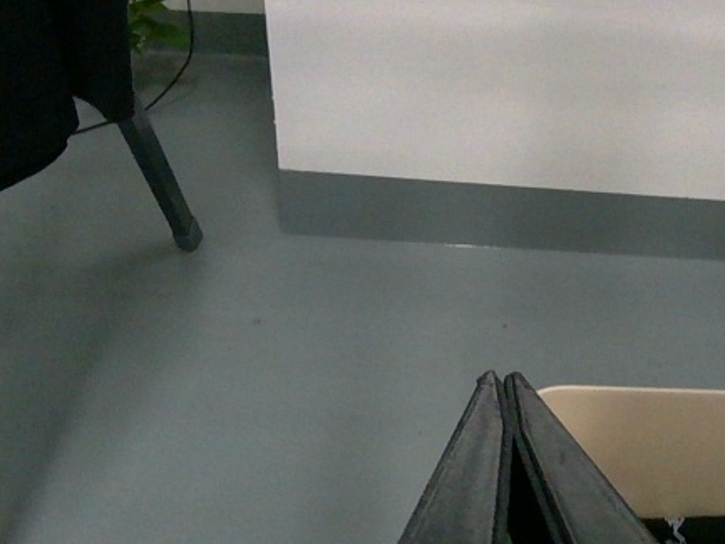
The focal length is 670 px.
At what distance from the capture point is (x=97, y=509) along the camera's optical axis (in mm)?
746

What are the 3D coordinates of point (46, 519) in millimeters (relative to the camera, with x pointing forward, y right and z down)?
(736, -332, 261)

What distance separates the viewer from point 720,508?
0.623 meters

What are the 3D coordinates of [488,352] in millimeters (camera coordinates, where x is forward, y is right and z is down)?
(926, 177, 113)

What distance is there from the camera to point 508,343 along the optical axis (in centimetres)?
94.2

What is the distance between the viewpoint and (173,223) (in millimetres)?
1078

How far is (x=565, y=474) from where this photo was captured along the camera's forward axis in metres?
0.074

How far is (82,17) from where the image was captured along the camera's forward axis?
1.461 ft

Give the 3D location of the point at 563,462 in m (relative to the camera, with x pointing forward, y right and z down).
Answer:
(0.076, 0.024, 0.022)

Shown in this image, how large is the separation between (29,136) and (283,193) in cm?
70.6

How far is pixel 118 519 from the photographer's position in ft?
2.413

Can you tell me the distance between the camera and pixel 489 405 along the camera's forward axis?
0.287 feet

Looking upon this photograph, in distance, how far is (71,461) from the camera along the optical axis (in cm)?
79.7
